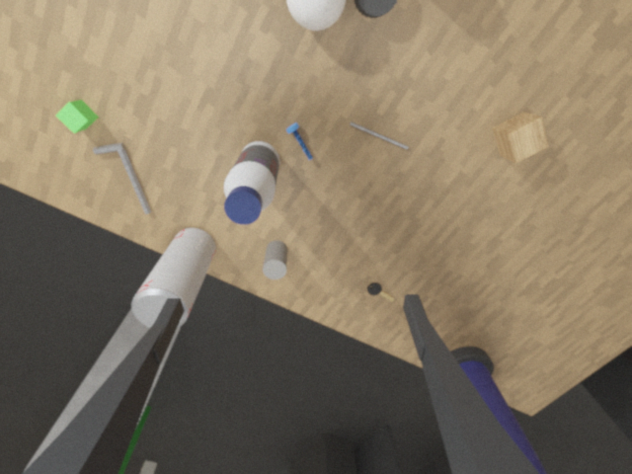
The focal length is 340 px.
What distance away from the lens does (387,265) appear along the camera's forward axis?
0.472 metres

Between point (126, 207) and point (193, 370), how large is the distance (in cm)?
171.8

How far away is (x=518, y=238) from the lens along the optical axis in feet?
1.507

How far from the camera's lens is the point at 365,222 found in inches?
17.25

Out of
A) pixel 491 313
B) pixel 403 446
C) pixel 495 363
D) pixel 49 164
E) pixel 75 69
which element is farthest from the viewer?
pixel 403 446

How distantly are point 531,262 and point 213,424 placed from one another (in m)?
2.208

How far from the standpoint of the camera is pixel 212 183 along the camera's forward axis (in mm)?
404

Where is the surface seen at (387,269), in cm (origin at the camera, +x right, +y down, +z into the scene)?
(10.1, 4.5, 47.5)

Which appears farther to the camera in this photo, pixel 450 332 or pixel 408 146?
pixel 450 332

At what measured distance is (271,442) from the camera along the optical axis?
2.233 metres

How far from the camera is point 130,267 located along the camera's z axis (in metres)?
1.534

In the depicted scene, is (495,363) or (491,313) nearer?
(491,313)

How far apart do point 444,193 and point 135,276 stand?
1.535 m

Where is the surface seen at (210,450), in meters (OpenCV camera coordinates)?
(-0.705, 1.433, 2.248)

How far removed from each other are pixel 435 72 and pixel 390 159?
0.101 metres

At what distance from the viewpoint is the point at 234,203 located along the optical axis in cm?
27.2

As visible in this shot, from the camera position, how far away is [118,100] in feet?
1.169

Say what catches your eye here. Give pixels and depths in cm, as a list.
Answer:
- cube [77,116]: 34.2 cm
- cylinder [276,260]: 40.3 cm
- can [176,276]: 34.0 cm
- bottle [251,183]: 28.6 cm
- bolt [299,139]: 37.4 cm
- hex key [128,169]: 38.5 cm
